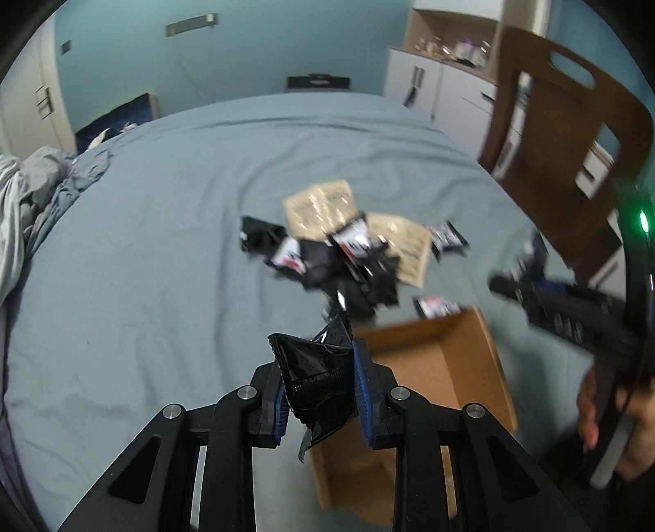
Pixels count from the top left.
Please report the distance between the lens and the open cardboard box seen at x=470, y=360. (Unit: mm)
213mm.
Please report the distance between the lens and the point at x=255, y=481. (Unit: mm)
170mm.
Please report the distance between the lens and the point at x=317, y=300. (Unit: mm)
282mm.
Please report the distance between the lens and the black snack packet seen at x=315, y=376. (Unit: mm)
105mm.
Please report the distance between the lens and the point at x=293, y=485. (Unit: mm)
171mm.
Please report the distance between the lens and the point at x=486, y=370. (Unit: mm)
191mm.
